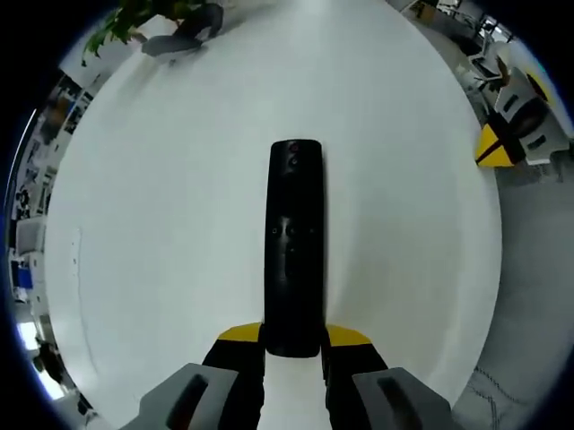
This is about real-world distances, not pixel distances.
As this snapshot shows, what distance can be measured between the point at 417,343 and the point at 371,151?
0.526 ft

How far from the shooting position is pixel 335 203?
0.129 metres

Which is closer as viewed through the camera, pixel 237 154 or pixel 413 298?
pixel 413 298

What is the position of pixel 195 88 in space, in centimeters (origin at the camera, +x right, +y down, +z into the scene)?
(-12.2, -17.3, 15.6)

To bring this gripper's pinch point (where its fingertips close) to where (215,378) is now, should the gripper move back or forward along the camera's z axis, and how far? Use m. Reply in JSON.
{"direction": "back", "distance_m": 0.077}

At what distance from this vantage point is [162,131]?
0.150 metres

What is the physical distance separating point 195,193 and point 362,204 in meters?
0.130

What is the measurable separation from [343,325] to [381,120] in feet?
0.560

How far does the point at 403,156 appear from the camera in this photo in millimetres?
130

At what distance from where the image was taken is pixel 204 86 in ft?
0.509

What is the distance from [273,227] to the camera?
0.368ft

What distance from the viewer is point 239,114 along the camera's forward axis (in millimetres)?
144

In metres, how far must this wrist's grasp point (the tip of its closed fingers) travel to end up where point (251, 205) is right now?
0.075

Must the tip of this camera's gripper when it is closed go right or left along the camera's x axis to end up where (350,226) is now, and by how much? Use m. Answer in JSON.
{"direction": "right", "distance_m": 0.039}

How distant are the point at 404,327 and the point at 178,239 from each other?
192 mm

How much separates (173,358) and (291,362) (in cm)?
11.4

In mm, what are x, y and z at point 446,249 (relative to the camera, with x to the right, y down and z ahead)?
(122, 15, 119)

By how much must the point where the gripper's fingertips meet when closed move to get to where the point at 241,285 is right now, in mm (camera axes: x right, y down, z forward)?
(-36, -12, 1)

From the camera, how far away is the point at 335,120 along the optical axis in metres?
0.137

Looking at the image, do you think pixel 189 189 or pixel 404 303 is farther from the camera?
pixel 189 189

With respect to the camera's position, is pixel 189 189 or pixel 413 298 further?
pixel 189 189

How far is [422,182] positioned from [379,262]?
0.077 metres

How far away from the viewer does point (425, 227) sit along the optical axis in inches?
4.82

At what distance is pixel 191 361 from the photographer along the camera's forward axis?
0.118 metres

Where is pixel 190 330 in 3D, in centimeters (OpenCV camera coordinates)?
(-8.7, 8.2, 12.2)
